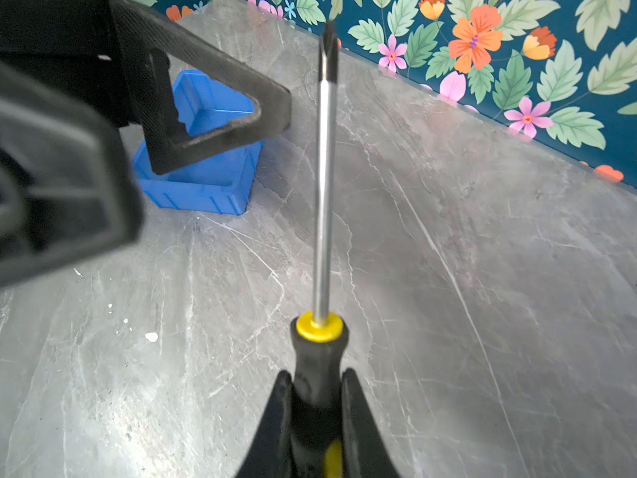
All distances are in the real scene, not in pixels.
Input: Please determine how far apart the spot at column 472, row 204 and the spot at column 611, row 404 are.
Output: Looks like 219 mm.
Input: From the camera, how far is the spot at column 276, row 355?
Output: Roughly 273 mm.
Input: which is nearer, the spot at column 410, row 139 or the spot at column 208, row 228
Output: The closer one is the spot at column 208, row 228.
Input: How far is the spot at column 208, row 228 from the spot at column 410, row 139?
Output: Estimated: 312 mm.
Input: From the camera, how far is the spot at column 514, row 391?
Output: I'd say 261 mm.
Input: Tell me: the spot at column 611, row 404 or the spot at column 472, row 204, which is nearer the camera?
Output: The spot at column 611, row 404, I think.
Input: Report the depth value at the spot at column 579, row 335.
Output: About 284 mm from the camera.
